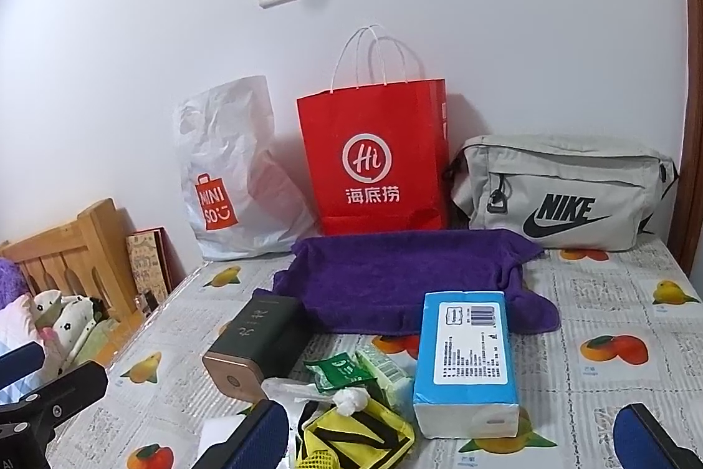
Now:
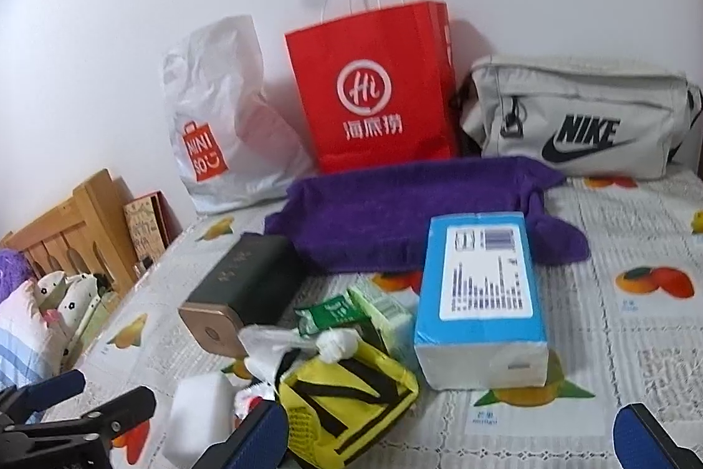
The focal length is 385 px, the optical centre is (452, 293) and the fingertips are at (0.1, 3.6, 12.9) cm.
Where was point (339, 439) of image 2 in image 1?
out of view
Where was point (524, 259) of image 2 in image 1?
[502, 334]
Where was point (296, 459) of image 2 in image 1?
out of view
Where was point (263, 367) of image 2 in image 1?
[287, 415]
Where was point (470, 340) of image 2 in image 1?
[457, 401]
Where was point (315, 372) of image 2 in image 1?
[332, 421]
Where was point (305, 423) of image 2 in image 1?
[327, 462]
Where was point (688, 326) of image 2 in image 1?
[640, 388]
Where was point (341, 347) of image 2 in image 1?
[355, 403]
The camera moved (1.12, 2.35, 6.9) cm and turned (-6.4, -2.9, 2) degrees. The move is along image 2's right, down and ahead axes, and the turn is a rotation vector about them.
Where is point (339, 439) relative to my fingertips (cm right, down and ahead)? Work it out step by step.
Match in image 1: out of view, so can't triangulate
Estimated depth: about 21.7 cm
Right of the camera: about -6.9 cm
Down from the camera: about 9.0 cm
From the fingertips = (right, down, depth) - fingertips = (-6.9, 9.0, 21.7) - (0.1, 3.6, 12.9) = (-7.0, 5.4, 8.8) cm
Would closing now pinch that exact spot? no
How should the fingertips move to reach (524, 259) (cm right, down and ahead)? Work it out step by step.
Match in image 1: (502, 334)
Lens distortion: small
Without the rotation = (502, 334) rotated by (6.4, 2.9, -2) degrees = (522, 289)
Parallax in y = 289 - 259 = 30 px
Pixels from centre = 289 - 293 = -4 px
Depth = (focal length * move down - pixels from centre * move ahead) / parallax = (385 * 2.35 - (-4) * 6.9) / 30 = (904.75 - (-27.6)) / 30 = 932.35 / 30 = 31.1 cm
Right of the camera = (x - centre x) * depth / focal length = (524 - 452) * 31.1 / 385 = 5.8 cm
Down from the camera = (y - centre y) * depth / focal length = (259 - 293) * 31.1 / 385 = -2.7 cm
From the fingertips = (right, down, depth) - fingertips = (5.8, -2.7, 31.1) - (0.1, 3.6, 12.9) = (5.7, -6.3, 18.2) cm
Would closing now pinch that exact spot? no
